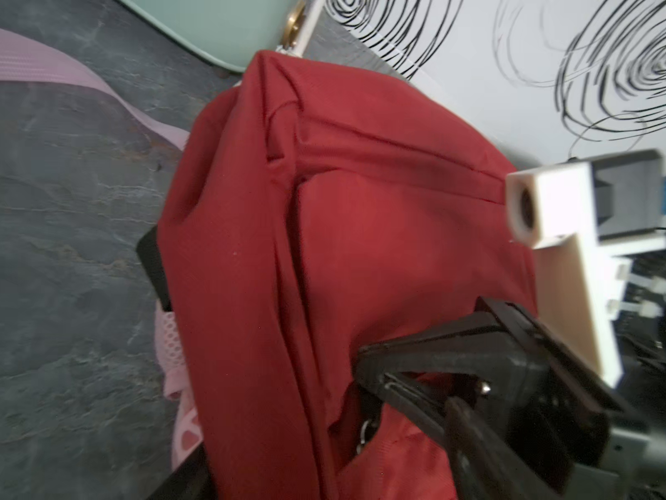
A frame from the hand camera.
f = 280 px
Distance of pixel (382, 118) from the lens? Approximately 17.8 centimetres.
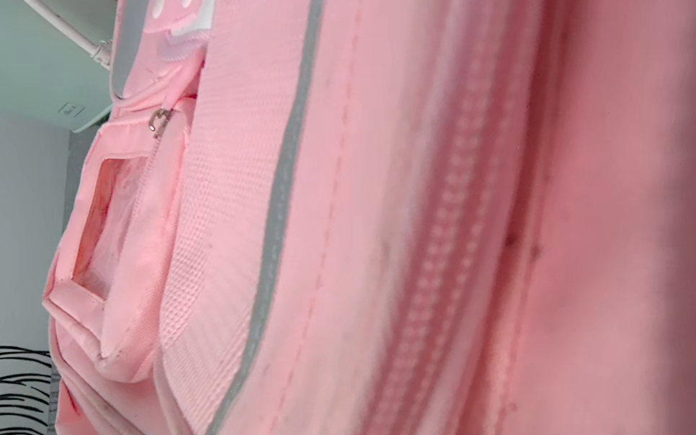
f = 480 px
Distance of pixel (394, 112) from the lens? Approximately 6.6 centimetres.
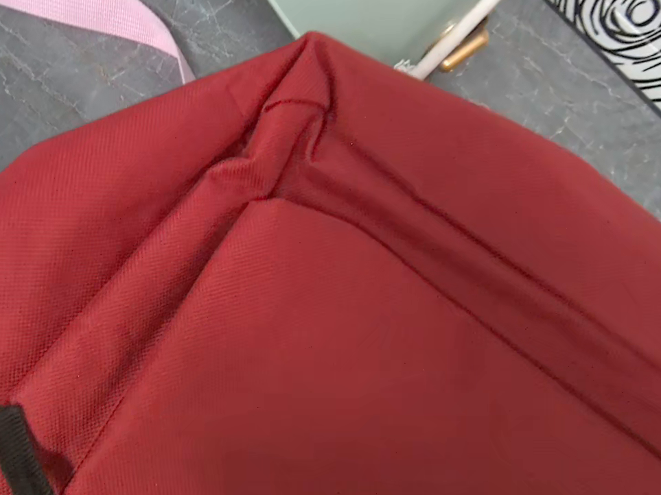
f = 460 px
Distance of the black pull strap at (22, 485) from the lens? Approximately 11.6 centimetres.
